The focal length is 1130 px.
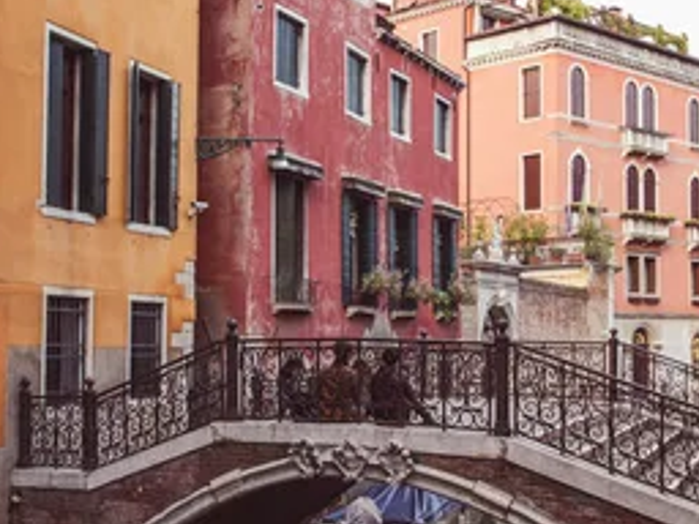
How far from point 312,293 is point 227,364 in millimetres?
5888

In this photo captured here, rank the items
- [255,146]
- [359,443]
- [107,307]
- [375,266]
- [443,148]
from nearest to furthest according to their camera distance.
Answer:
[359,443], [107,307], [255,146], [375,266], [443,148]

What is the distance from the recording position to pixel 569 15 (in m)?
32.0

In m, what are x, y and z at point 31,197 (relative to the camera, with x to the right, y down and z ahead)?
(-3.11, -0.63, 11.37)

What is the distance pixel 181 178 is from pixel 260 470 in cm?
459

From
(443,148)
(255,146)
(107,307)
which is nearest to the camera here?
(107,307)

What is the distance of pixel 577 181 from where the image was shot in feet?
105

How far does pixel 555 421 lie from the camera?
9871 mm

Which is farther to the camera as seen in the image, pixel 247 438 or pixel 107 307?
pixel 107 307

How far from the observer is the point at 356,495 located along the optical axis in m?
19.4

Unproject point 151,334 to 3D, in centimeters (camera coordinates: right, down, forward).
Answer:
(-228, 84, 1331)

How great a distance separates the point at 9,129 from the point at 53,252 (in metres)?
1.32

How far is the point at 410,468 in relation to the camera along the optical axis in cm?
982

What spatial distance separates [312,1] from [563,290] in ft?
39.5

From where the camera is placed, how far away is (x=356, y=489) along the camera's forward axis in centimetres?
1998

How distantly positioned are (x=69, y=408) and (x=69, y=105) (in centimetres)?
326

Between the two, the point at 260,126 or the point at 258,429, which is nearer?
the point at 258,429

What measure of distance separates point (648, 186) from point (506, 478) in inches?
1041

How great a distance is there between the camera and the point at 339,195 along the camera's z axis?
57.7ft

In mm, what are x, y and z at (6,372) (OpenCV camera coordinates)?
(-3285, 1068, 11151)

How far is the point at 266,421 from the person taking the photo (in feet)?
34.5

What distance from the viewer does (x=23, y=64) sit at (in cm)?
1138

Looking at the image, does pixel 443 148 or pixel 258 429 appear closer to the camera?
pixel 258 429
